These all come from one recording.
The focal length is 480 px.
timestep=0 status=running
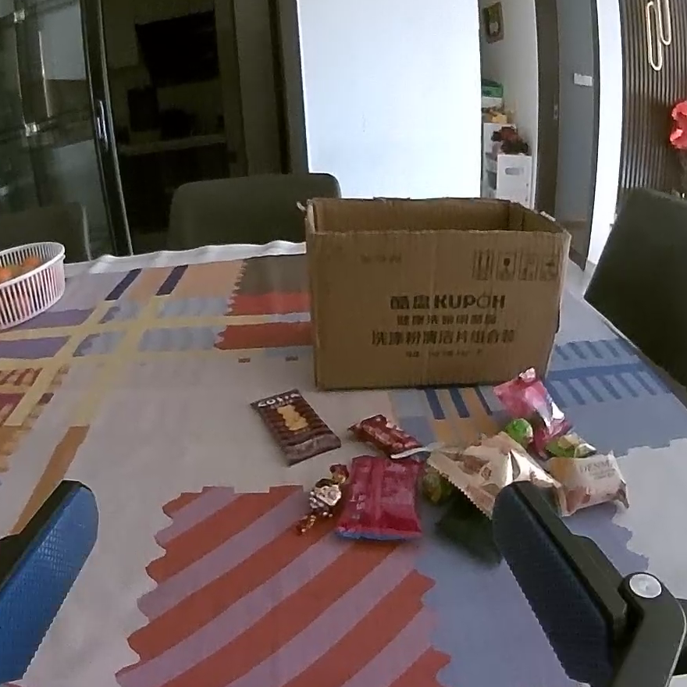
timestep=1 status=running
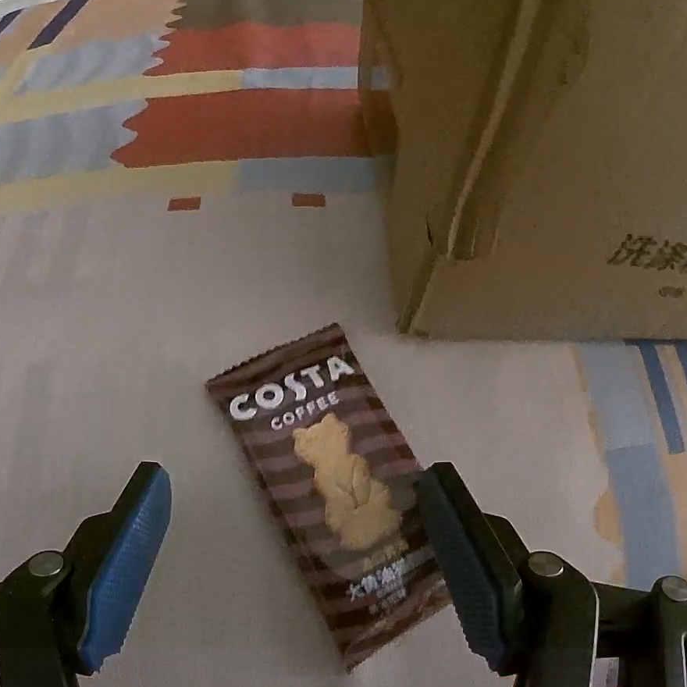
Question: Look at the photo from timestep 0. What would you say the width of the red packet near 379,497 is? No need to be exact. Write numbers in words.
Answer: five centimetres

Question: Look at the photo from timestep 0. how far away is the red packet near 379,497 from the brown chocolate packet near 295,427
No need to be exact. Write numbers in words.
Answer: eleven centimetres

